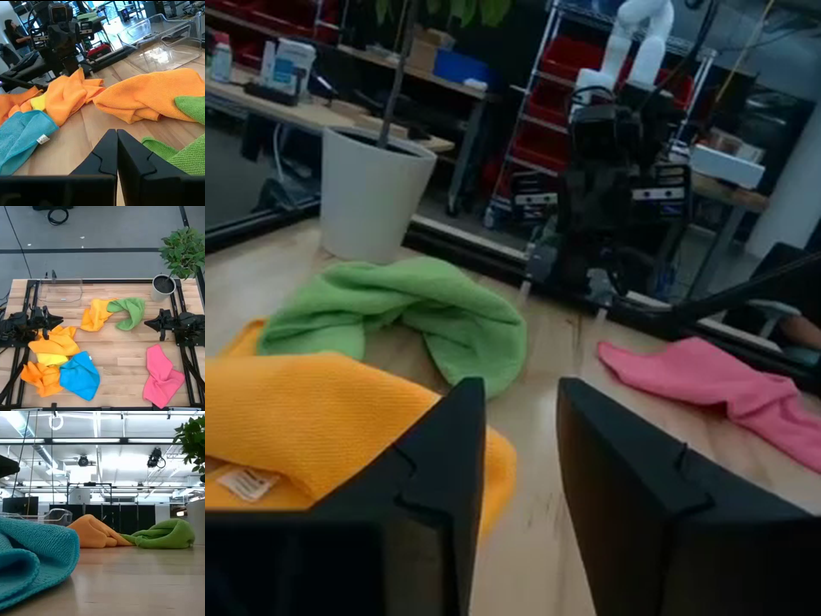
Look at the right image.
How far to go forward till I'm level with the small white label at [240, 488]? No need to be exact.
14 cm
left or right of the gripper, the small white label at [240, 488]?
Left
